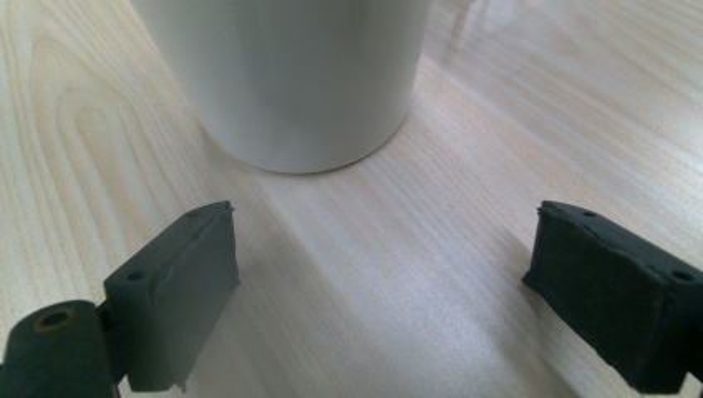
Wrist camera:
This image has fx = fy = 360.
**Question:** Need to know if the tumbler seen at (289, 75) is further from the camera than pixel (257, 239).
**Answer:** no

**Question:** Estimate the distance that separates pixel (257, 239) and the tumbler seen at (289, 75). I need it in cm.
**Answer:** ~5.0 centimeters

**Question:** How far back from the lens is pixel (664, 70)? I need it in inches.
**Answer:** ~5.5 inches

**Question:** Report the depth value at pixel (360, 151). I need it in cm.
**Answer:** ~11.6 centimeters

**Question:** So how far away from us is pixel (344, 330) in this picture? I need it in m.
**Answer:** ~0.096 meters

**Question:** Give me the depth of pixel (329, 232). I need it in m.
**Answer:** ~0.109 meters

